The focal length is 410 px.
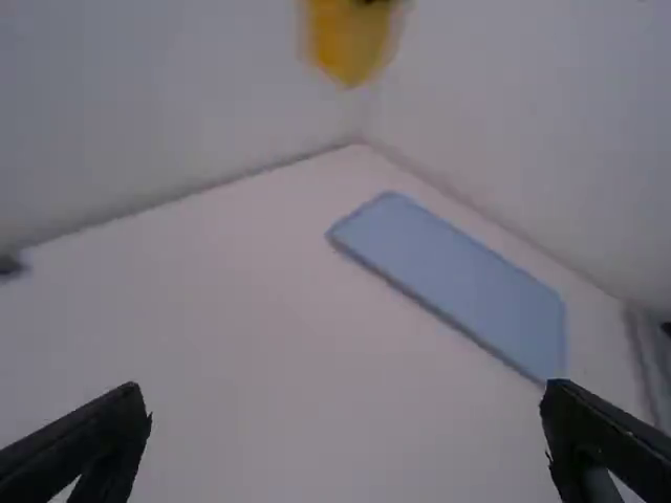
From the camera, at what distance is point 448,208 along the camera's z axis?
0.899 m

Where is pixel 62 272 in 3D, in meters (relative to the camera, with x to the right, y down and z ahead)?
(-0.264, 0.016, 0.379)

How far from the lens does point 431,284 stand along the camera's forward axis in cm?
61.0

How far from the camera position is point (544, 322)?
2.159 feet

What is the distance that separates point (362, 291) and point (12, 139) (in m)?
0.390

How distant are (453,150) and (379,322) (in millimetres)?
530

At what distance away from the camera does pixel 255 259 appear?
1.655ft

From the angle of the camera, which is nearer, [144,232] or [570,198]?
[144,232]

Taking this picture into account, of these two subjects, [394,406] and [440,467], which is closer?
[440,467]

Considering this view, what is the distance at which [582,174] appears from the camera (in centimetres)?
77.0

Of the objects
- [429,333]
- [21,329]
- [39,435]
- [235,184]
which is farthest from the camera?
[235,184]

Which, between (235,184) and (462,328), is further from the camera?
(235,184)

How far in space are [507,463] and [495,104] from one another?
64.9 centimetres

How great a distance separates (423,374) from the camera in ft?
1.521

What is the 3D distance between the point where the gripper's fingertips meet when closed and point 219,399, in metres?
0.283

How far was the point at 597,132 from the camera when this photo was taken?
2.371ft

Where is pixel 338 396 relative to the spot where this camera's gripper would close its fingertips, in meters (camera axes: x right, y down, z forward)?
(-0.007, 0.102, 0.299)

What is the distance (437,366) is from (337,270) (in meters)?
0.177

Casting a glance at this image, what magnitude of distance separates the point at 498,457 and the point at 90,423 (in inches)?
17.02

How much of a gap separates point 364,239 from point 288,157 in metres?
0.242

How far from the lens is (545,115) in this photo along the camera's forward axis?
0.756 metres

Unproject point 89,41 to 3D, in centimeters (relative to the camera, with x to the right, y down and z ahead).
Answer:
(-22.0, -18.5, 35.0)

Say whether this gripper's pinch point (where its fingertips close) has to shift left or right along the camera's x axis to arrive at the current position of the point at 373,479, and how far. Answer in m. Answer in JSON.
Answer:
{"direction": "right", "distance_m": 0.024}

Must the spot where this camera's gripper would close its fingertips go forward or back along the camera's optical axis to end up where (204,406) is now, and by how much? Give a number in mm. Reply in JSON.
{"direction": "forward", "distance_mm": 239}

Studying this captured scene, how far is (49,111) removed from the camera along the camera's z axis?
0.354 meters

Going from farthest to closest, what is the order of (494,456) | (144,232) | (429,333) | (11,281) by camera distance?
(429,333) → (144,232) → (494,456) → (11,281)

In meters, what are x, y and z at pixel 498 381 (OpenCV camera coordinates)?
(0.191, 0.157, 0.507)
